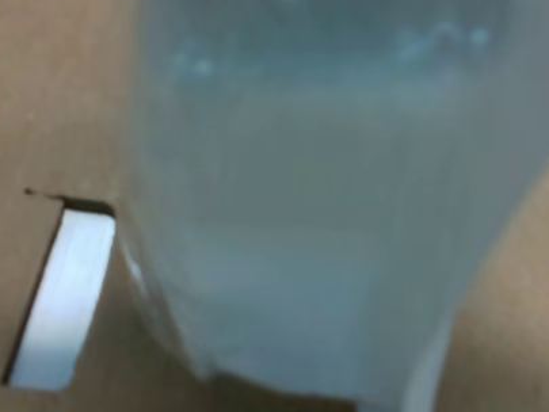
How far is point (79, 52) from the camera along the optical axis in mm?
120

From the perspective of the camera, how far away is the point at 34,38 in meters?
0.131

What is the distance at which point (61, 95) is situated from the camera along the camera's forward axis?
4.74 inches

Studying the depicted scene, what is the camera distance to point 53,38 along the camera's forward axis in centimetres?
12.8

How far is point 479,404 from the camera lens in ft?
0.333

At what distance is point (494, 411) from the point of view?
0.101 meters

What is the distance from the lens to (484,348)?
0.107m

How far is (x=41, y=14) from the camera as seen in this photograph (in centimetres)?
13.4
